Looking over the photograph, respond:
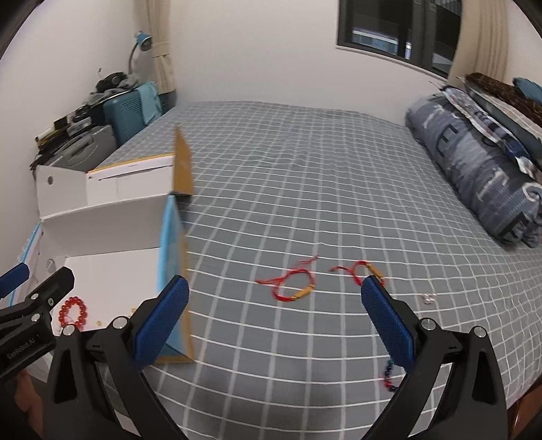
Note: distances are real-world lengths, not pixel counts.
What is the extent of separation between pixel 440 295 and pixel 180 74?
1.562 meters

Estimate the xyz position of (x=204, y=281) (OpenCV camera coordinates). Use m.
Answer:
(-0.112, 0.103, 0.338)

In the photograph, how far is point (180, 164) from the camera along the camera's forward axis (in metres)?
0.375

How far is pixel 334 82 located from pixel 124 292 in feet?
4.063

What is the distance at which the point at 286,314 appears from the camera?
0.979 ft

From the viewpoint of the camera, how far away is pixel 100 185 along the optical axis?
464 mm

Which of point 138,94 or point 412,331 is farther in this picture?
point 138,94

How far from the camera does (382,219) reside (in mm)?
478

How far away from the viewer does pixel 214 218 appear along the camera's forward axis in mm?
456

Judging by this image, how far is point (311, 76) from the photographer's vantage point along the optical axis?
95.3 cm

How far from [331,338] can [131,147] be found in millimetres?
1016

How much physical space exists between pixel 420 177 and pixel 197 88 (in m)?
1.283

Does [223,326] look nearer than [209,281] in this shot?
Yes

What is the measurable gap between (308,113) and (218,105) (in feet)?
1.645

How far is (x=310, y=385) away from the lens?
0.216m

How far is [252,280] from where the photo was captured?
341mm

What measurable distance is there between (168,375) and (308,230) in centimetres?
37.2

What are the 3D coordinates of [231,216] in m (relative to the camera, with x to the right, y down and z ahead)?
(-0.088, -0.009, 0.469)

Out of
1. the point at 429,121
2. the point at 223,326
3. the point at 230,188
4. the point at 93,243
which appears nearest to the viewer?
the point at 223,326

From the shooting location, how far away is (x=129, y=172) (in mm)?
484

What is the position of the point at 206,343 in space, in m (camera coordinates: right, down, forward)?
(-0.094, 0.177, 0.261)

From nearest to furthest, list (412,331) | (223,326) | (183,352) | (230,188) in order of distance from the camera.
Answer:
(412,331)
(183,352)
(223,326)
(230,188)
